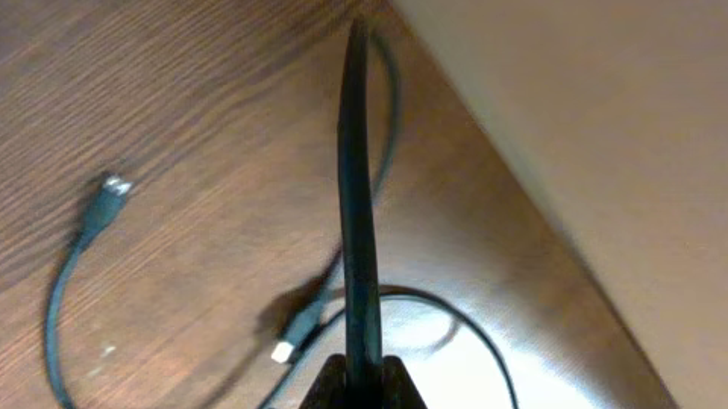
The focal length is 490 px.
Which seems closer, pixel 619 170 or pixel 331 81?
pixel 619 170

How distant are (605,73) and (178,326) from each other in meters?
0.27

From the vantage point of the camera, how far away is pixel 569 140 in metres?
0.28

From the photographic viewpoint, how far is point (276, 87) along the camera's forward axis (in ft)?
0.99

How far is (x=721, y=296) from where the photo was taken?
261 millimetres

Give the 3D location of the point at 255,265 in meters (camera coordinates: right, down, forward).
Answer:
(-0.066, 0.038, 0.301)

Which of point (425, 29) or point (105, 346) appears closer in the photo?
point (105, 346)

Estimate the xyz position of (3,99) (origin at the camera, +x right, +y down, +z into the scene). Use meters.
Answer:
(-0.195, -0.057, 0.265)

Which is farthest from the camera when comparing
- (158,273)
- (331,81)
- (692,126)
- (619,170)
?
(331,81)

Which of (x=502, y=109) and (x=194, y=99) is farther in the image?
(x=502, y=109)

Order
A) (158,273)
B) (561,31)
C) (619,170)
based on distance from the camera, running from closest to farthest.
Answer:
(561,31) < (619,170) < (158,273)

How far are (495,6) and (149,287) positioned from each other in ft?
0.81

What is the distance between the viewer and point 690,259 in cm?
26.3

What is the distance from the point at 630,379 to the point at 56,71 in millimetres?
442

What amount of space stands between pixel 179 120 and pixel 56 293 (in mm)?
118

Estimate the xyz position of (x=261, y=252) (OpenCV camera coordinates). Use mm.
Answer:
(-63, 29, 301)

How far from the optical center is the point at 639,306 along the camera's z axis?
1.117 ft

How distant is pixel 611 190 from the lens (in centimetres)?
28.1

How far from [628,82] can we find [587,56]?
0.073ft

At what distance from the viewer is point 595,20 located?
21.3 centimetres

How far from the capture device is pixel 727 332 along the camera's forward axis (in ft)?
0.91

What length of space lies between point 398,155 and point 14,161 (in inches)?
8.67

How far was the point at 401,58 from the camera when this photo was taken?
32.0 cm
